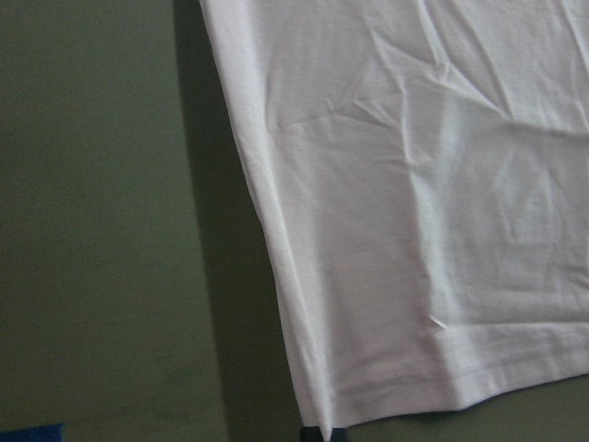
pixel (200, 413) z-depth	18.0 cm.
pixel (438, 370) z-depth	21.1 cm.
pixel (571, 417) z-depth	22.8 cm.
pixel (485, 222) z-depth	22.7 cm.
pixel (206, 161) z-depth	19.2 cm.
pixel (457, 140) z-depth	22.8 cm.
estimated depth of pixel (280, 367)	19.1 cm.
